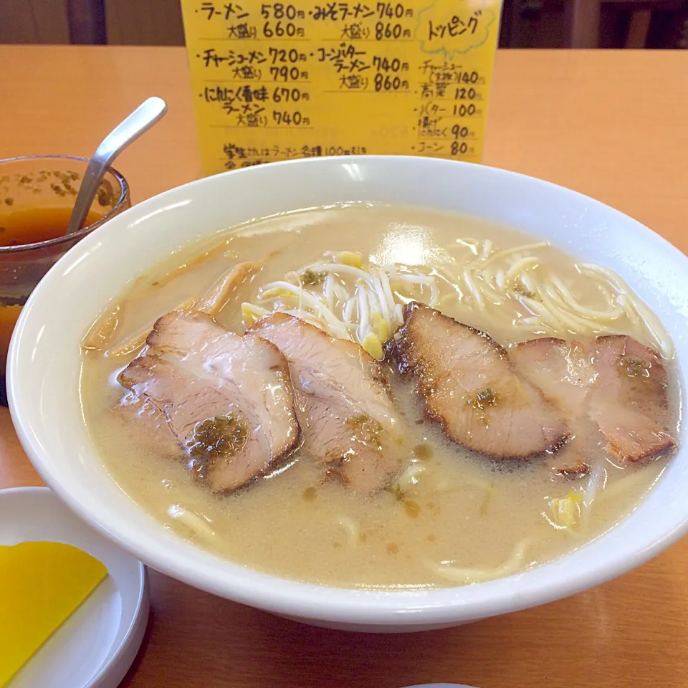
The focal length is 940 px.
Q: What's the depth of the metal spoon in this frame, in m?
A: Around 0.375m.
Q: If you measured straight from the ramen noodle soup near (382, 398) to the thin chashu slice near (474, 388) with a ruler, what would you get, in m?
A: It's about 0.030m.
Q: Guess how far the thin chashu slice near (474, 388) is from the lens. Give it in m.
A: Maybe 0.302m.
